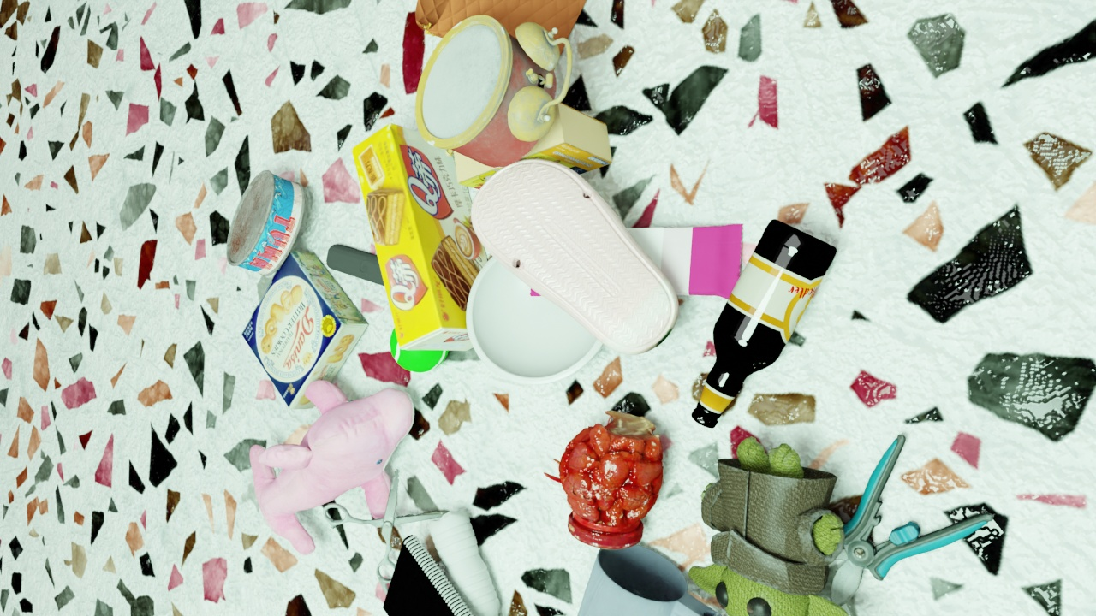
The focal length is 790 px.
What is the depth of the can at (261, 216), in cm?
100.9
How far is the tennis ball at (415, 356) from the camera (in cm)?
86.4
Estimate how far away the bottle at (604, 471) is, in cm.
71.7
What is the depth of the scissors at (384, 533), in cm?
88.5
